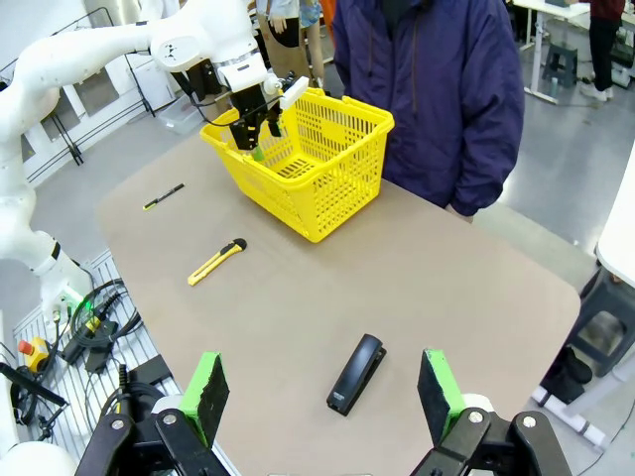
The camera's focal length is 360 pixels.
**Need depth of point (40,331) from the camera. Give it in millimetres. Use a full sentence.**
In camera coordinates, point (40,331) has a depth of 874 mm.

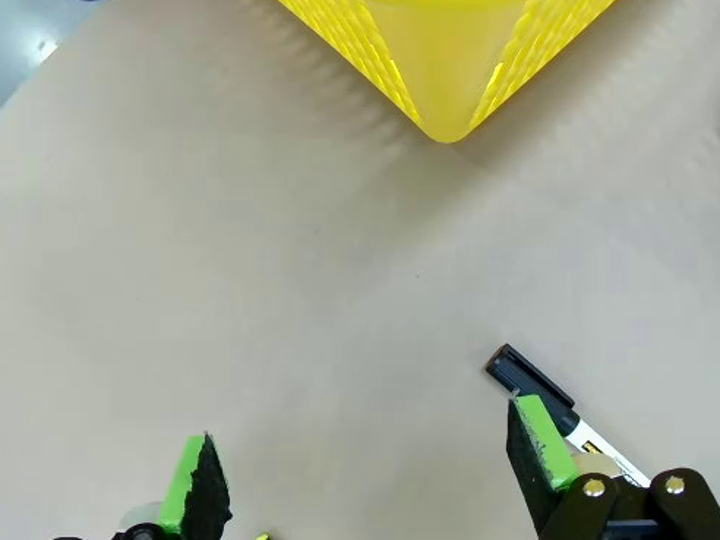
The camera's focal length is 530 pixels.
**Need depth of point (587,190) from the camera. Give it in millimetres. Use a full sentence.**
In camera coordinates, point (587,190) has a depth of 239 mm.

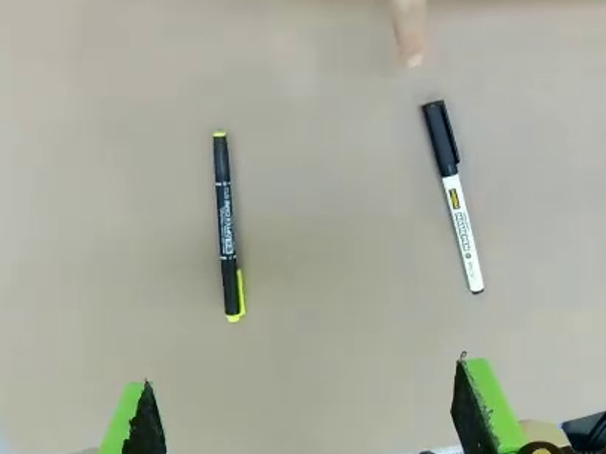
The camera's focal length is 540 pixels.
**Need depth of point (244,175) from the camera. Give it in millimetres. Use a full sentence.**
In camera coordinates, point (244,175) has a depth of 365 mm.

